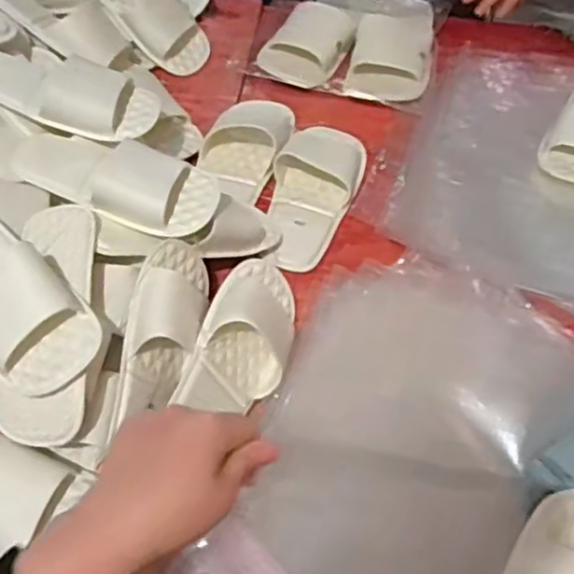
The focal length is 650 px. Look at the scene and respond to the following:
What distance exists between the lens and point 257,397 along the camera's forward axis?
0.650 meters

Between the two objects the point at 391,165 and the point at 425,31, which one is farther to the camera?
the point at 425,31

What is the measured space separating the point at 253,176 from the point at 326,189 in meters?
0.094

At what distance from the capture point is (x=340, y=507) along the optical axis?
587 millimetres

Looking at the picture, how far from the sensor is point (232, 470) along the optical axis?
38.3 centimetres

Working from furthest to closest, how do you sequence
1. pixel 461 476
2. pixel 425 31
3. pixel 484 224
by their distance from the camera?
pixel 425 31 > pixel 484 224 > pixel 461 476

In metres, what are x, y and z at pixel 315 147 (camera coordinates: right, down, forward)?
(0.033, -0.175, 0.822)

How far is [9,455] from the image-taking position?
0.545m

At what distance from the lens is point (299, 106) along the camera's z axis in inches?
37.19

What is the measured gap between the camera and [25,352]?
541 mm

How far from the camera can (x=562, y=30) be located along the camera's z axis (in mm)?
1076

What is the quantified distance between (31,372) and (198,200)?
0.798 ft

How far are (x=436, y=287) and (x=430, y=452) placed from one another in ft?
0.559

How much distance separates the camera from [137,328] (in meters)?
0.602

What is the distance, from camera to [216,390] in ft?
2.007

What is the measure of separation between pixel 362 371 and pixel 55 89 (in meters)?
0.442

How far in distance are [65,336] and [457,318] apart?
15.18 inches

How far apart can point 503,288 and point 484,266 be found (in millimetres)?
30

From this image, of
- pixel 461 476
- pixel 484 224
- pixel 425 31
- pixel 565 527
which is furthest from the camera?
pixel 425 31

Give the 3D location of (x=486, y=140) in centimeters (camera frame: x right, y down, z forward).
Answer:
(26.3, -19.7, 91.2)

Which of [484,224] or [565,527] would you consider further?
[484,224]

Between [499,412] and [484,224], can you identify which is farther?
[484,224]

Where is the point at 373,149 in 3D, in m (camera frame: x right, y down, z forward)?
(0.113, -0.185, 0.895)
